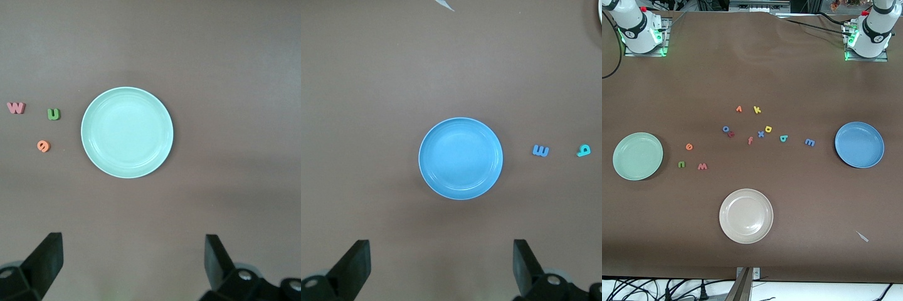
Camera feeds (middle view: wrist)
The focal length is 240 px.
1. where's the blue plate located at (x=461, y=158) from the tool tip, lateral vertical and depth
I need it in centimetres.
1.8 cm to the right / 1.3 cm up / 42.5 cm forward
